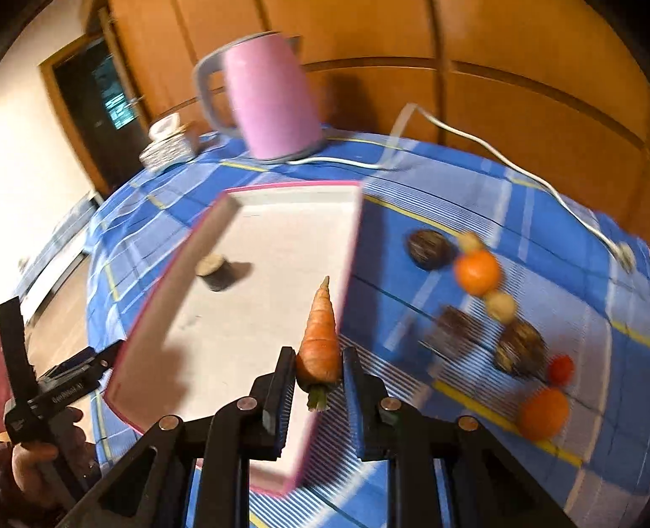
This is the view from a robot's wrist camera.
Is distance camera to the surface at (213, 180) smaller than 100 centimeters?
Yes.
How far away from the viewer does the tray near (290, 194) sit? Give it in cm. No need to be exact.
Around 31 centimeters.
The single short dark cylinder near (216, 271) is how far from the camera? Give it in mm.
Around 233 millimeters.
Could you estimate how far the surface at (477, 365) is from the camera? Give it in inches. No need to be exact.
Around 6 inches.
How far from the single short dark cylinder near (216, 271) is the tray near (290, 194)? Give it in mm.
Around 138 millimeters.
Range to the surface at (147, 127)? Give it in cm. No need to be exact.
Around 148 centimeters.
